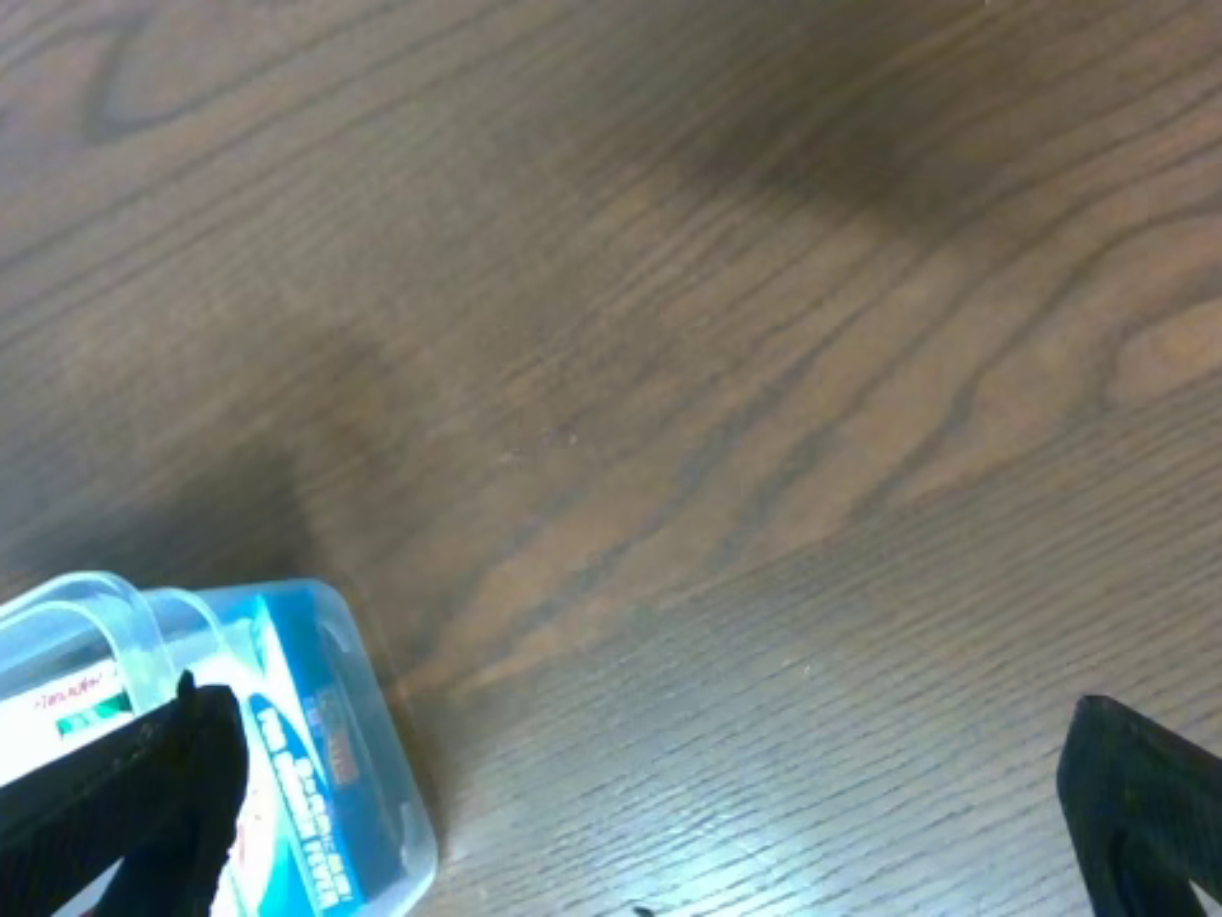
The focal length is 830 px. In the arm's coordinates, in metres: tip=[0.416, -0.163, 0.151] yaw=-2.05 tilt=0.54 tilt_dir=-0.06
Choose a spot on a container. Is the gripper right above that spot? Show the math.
Container: at (67, 661)
Spot straight below the gripper: (778, 602)
Gap right in the image: about -0.178 m
Gap up in the image: about -0.014 m
Image right, in the arm's axes = (cos(yaw), sin(yaw)) = (cos(-2.05), sin(-2.05)) = (-0.461, -0.887)
Image up, in the arm's axes = (-sin(yaw), cos(yaw)) = (0.887, -0.461)
Move = gap right * image right + gap up * image up = -0.178 * (-0.461, -0.887) + (-0.014) * (0.887, -0.461) = (0.070, 0.164) m
Target = tip + move = (0.416, -0.163) + (0.070, 0.164) = (0.486, 0.001) m
Length of the move = sqrt(0.070^2 + 0.164^2) = 0.178 m
Lined up (within 0.02 m)? 0.178 >= 0.02, so no
